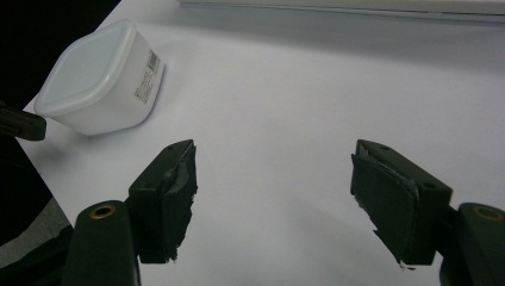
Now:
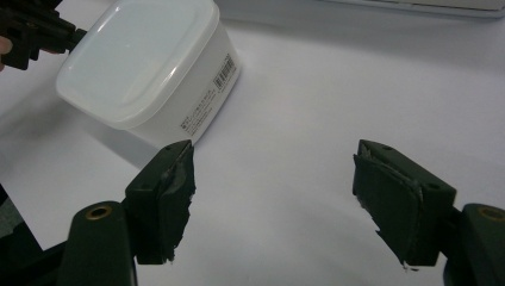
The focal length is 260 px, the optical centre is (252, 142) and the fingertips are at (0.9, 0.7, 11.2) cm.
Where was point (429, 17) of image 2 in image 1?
[461, 24]
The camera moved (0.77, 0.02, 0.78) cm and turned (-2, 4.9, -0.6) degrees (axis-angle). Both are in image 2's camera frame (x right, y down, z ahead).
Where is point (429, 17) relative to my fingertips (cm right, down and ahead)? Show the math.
Same point in image 1: (461, 24)
Lens distortion: small
Without the rotation = (461, 24) rotated by (2, -4.9, 0.6) degrees = (431, 23)
Parallax in y = 23 - 17 = 6 px, too small to triangulate
Depth by eye ≈ 18.6 cm
Right of the camera ≈ 12.8 cm
Down from the camera ≈ -9.1 cm
From the fingertips = (right, down, depth) - fingertips = (12.8, -9.1, 18.6) - (0.9, 0.7, 11.2) = (11.9, -9.8, 7.4) cm
Between the fingers? no
